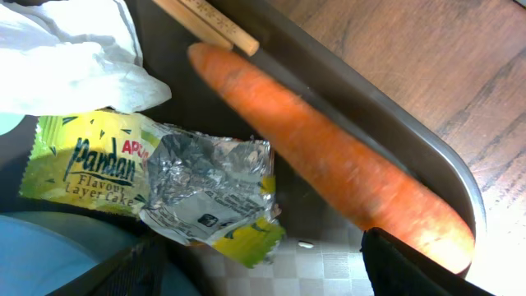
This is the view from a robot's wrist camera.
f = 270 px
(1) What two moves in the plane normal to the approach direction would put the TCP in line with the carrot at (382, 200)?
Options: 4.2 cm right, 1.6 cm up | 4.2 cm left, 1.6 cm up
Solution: 4.2 cm right, 1.6 cm up
